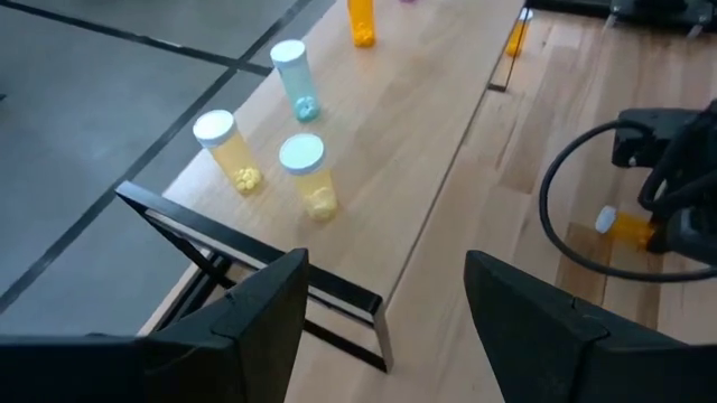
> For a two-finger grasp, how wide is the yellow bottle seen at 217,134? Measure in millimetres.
Something like 22 millimetres.
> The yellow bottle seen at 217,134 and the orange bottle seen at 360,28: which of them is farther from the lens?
The orange bottle is further.
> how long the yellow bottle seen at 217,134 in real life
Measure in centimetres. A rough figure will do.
Approximately 7 centimetres.
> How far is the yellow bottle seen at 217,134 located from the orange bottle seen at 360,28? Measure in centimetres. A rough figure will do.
It's about 19 centimetres.
